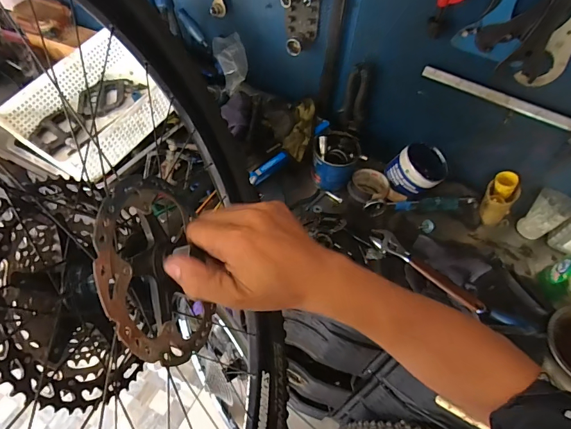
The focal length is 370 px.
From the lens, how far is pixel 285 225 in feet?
1.027

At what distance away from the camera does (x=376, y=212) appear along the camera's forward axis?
79.0cm

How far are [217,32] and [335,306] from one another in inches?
29.40

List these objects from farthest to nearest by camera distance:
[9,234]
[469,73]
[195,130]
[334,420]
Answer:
[334,420], [469,73], [195,130], [9,234]

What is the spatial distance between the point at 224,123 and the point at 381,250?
1.258 feet

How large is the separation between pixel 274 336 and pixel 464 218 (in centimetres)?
50.8

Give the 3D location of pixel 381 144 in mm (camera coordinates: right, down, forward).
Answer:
(221, -160, 846)

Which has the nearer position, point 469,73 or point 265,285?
point 265,285

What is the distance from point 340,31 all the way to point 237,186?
382 millimetres

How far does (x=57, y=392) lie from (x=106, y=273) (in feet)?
0.373

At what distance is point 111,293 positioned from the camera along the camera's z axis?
0.804 feet

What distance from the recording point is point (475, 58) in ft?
2.045

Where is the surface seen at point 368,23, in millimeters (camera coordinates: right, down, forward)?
(154, -354, 680)

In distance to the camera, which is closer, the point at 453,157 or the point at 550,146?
the point at 550,146

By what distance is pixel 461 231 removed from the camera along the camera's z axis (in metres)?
0.808

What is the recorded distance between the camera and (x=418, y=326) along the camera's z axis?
316 millimetres

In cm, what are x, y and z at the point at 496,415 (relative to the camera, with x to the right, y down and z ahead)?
(18.3, 17.5, 31.9)

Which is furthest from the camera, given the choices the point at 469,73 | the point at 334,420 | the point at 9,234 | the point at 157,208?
the point at 334,420

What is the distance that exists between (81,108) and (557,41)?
88.1 centimetres

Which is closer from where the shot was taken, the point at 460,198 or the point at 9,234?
the point at 9,234

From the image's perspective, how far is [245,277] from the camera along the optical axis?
0.936ft

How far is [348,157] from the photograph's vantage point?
0.783m

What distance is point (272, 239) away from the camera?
295mm
